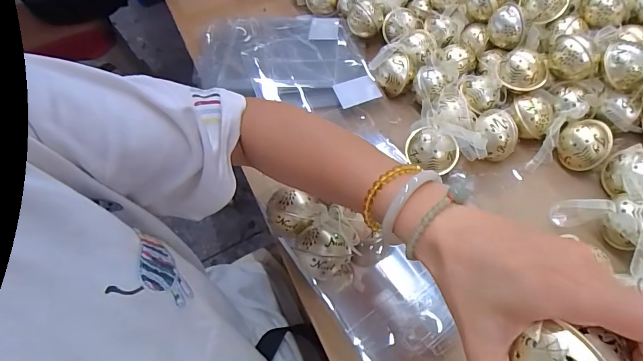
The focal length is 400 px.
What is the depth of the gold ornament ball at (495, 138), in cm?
47.7
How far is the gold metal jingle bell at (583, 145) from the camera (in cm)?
46.7
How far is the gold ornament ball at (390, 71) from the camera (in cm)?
54.6
